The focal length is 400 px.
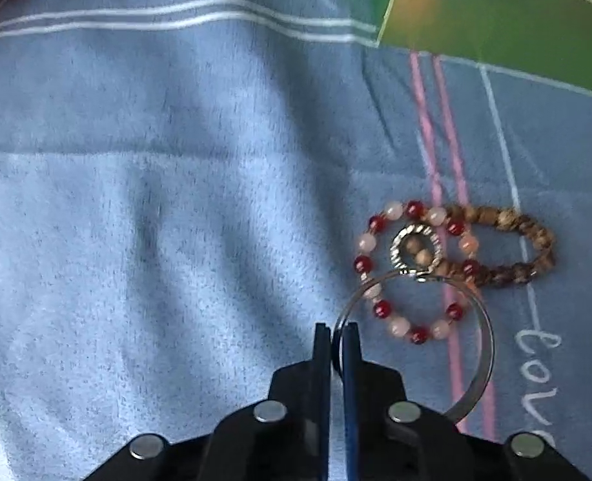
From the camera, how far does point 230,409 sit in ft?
0.484

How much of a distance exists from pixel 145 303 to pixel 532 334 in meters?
0.176

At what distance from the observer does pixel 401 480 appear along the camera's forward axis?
0.065 metres

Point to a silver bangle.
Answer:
[485, 340]

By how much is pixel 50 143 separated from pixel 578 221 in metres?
0.292

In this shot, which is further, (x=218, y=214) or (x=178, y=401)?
(x=218, y=214)

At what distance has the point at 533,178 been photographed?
0.185m

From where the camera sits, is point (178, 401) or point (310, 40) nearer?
point (178, 401)

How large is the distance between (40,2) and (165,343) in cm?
26.7

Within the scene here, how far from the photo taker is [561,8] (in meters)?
0.148

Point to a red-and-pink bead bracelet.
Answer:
(366, 265)

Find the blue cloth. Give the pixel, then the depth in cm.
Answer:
(140, 185), 17.4 cm

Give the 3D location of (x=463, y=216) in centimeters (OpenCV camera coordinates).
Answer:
(7.8, -1.1, 17.4)

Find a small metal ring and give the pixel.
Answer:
(416, 250)

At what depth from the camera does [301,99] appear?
18.9cm

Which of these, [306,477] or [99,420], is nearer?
[306,477]

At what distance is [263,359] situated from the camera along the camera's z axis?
0.154m

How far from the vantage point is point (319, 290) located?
0.163 m

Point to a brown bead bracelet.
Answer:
(521, 237)

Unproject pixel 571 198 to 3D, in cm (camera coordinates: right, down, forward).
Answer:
(15.3, -2.3, 18.3)

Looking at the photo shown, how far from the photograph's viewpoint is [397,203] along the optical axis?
0.570 feet

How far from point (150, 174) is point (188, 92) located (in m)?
0.050
